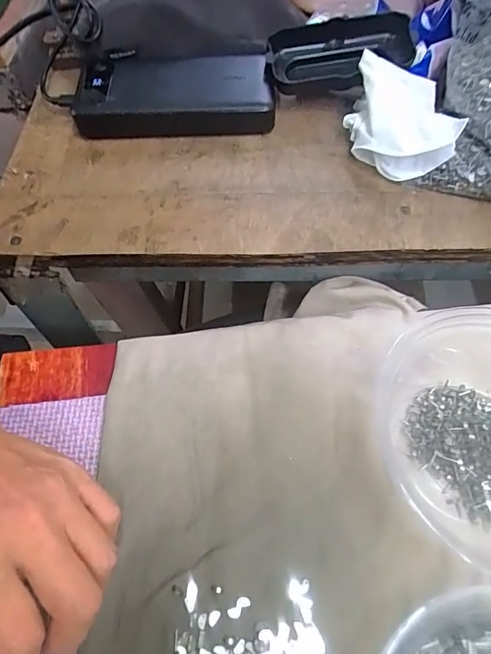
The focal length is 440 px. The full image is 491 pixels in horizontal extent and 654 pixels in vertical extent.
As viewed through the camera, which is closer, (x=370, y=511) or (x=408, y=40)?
(x=370, y=511)

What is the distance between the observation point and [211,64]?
35.6 cm

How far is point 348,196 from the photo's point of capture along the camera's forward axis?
313 millimetres

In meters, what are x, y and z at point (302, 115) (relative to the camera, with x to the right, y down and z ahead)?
(0.046, -0.171, 0.356)

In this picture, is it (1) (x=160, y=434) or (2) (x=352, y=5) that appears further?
(2) (x=352, y=5)

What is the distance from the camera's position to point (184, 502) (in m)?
0.241

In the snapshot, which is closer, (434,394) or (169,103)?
(434,394)

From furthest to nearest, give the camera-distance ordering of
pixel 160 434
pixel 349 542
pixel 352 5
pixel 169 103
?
pixel 352 5 → pixel 169 103 → pixel 160 434 → pixel 349 542

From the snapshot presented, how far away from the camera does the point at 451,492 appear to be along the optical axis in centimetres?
24.4

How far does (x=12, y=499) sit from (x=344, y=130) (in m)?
0.324

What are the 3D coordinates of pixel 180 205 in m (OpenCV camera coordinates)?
(-0.047, -0.087, 0.314)

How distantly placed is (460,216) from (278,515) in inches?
9.08

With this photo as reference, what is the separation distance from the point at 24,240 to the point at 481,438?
0.318 m

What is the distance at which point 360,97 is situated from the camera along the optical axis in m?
0.346

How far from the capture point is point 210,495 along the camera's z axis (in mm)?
242

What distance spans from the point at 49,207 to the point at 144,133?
0.314 feet

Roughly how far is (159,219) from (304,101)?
160 mm

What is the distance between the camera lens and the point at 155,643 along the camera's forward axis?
20.9cm

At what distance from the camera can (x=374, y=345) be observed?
11.48 inches

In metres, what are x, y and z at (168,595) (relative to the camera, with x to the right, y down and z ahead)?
(-0.038, 0.134, 0.219)

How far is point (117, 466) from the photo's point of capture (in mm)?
251

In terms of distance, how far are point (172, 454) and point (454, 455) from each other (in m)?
0.161

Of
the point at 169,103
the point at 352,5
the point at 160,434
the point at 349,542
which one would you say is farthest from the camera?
the point at 352,5
